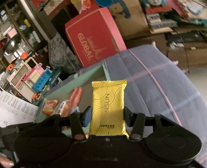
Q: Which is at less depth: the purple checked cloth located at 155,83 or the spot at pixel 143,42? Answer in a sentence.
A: The purple checked cloth located at 155,83 is in front.
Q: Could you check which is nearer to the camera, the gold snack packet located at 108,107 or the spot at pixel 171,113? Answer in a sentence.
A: The gold snack packet located at 108,107 is in front.
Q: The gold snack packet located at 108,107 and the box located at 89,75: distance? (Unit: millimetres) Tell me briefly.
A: Around 299 mm, point to point.
